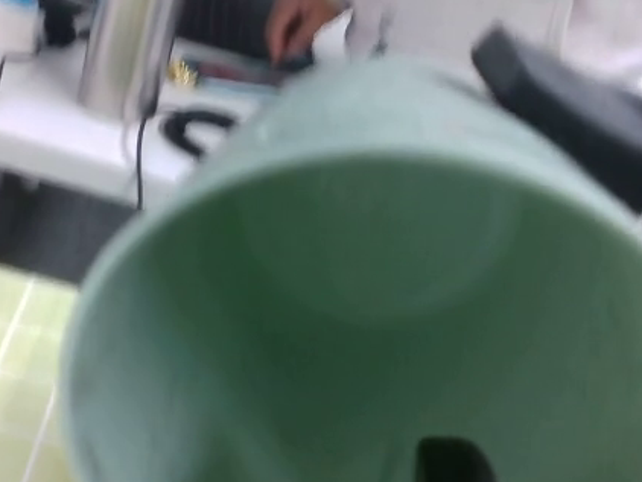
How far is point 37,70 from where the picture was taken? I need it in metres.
about 0.842 m
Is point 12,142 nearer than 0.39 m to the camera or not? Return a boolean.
false
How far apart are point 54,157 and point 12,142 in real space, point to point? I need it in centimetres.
about 3.4 cm
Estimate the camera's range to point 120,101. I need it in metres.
about 0.802 m
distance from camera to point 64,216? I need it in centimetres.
about 153.7 cm
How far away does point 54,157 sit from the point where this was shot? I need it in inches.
about 29.2 in
